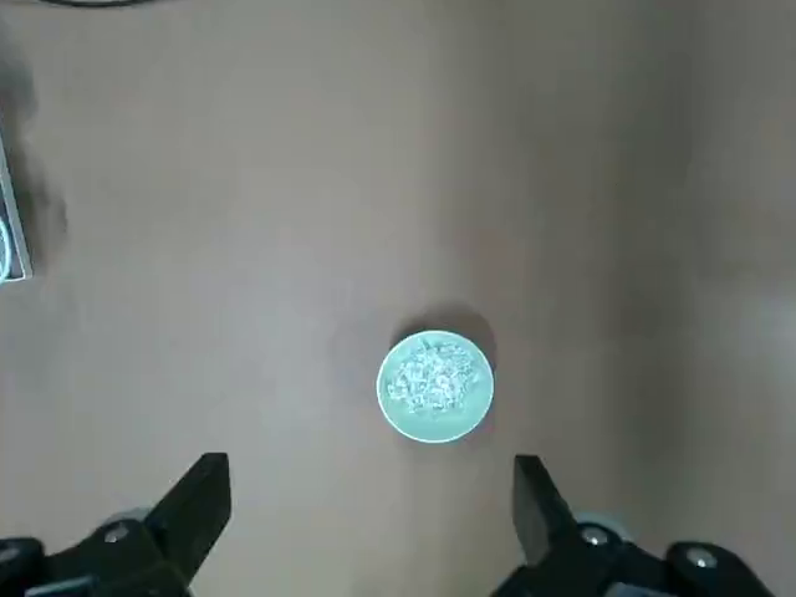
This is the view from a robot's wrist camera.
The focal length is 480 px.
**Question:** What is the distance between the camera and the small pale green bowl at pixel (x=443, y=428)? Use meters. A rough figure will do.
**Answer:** Around 0.59 meters.

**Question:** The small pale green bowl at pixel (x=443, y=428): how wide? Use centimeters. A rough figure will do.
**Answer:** roughly 14 centimeters

